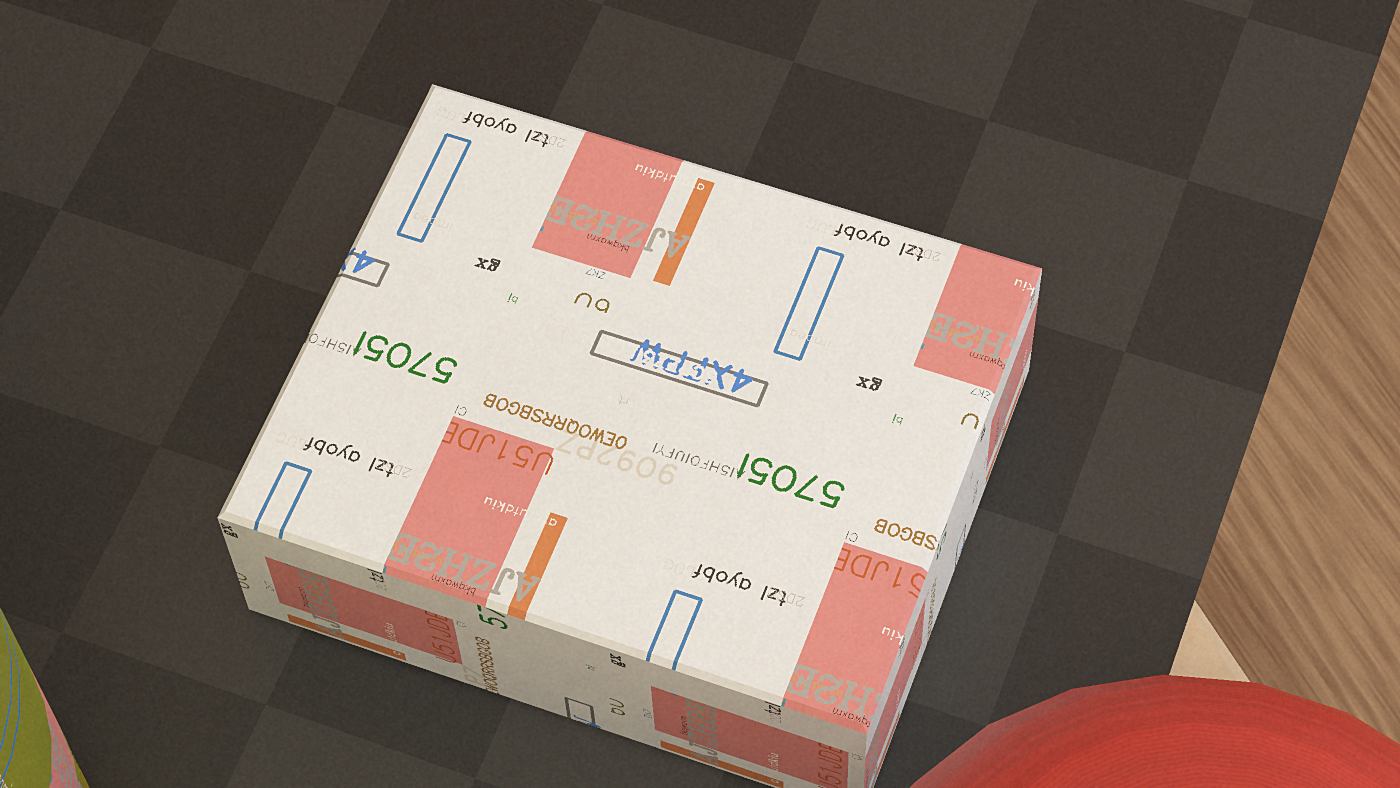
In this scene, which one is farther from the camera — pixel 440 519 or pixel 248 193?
pixel 248 193

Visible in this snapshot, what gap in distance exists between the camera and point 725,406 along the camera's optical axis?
40.4 centimetres

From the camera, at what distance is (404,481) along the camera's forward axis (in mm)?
400

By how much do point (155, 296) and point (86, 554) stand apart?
4.0cm

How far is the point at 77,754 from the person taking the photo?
41.4cm

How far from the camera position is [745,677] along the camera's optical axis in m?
0.386

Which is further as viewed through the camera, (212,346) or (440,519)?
(212,346)

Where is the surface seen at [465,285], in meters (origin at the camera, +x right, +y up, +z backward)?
(-0.030, 0.014, -0.413)

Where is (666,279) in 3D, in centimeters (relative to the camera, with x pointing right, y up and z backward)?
(-0.4, 1.5, -41.3)

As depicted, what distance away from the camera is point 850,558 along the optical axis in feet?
1.290

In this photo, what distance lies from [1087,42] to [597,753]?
0.128m

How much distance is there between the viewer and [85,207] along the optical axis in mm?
454

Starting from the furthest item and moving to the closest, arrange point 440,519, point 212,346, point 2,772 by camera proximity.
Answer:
point 212,346 → point 440,519 → point 2,772

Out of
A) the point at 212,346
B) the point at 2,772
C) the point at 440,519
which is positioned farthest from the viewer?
the point at 212,346

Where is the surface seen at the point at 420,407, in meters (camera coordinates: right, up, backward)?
(-0.035, -0.002, -0.405)

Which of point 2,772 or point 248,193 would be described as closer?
point 2,772

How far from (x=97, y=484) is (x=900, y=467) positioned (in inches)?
4.33

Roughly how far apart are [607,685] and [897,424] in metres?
0.048

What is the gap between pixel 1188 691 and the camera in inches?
13.57

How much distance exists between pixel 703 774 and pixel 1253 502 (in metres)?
0.742

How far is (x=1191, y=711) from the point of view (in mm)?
339

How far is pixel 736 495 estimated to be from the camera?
398 mm
